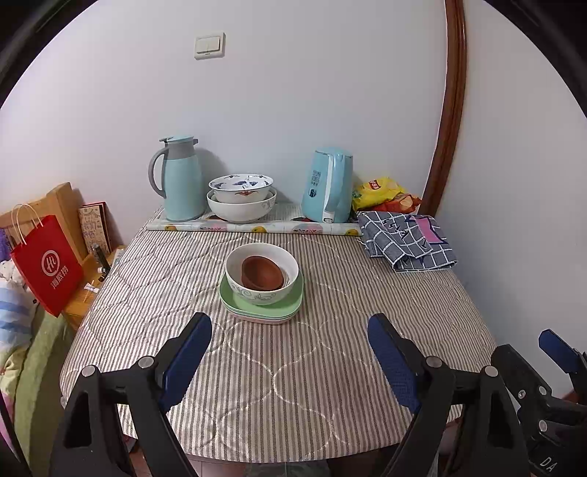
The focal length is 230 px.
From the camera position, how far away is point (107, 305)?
0.346 m

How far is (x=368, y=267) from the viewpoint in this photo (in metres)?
0.509

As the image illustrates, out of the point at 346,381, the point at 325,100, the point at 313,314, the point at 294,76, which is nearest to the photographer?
the point at 346,381

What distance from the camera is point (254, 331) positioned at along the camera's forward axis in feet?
1.173

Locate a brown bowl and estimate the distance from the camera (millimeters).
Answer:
(262, 272), 384 millimeters

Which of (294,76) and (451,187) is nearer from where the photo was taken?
(294,76)

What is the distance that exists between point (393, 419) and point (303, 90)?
786 millimetres

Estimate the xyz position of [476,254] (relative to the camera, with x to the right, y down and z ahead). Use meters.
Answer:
(0.592, -0.004, 0.531)

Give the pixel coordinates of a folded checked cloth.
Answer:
[407, 240]

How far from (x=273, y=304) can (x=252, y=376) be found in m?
0.125

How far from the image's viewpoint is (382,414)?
24.9cm

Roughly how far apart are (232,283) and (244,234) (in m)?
0.255

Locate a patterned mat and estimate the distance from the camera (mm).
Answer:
(257, 228), 571 mm

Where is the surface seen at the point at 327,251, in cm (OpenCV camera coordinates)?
(9.3, -0.9, 54.4)

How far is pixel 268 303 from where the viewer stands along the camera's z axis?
35.6 cm

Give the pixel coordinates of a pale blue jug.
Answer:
[182,180]

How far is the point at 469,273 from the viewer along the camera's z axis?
56.5 cm

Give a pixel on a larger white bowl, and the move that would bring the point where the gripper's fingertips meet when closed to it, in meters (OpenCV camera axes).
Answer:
(240, 215), offset (-0.123, -0.136, 0.424)

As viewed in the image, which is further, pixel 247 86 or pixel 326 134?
pixel 326 134

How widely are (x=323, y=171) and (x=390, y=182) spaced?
0.246 m

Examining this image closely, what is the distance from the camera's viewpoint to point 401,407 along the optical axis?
25.5 centimetres

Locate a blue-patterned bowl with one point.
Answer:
[240,187]

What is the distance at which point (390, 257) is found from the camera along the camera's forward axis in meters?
0.478
